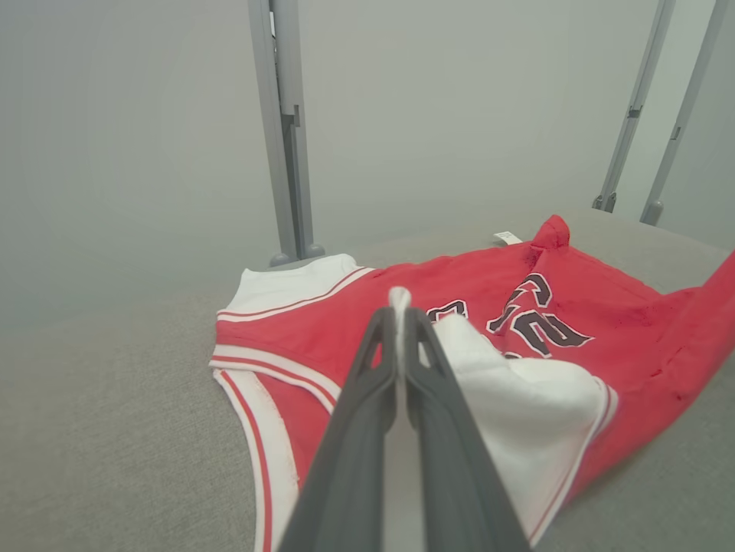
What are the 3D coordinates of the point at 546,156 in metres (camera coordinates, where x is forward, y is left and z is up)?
(0.952, -0.467, 0.316)

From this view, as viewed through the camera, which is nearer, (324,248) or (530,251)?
(530,251)

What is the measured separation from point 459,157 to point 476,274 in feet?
1.78

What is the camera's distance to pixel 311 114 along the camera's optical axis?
2.198 feet

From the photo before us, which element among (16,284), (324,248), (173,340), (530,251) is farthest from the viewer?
(324,248)

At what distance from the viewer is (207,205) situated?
65.2cm

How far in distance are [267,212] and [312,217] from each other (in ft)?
0.30

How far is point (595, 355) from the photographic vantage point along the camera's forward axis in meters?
0.26

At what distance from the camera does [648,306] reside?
0.30 metres

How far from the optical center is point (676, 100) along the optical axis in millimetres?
947

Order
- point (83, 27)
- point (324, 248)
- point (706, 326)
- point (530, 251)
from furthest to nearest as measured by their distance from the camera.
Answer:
1. point (324, 248)
2. point (83, 27)
3. point (530, 251)
4. point (706, 326)

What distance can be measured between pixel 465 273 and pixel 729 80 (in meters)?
1.04

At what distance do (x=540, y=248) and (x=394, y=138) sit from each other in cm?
44.7

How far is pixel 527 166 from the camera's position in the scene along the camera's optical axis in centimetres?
94.0

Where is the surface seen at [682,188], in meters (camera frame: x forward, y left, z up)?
(0.976, -0.894, 0.251)

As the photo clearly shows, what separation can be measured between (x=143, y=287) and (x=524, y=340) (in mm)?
630

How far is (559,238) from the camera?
16.34 inches

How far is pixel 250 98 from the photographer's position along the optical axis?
24.16 inches

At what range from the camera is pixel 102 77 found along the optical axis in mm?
523

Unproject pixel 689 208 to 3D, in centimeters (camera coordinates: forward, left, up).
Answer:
(96.9, -91.1, 19.6)

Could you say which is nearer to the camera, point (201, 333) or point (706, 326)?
point (706, 326)

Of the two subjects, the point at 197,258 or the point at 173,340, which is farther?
the point at 197,258

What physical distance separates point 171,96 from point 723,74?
1.23 meters
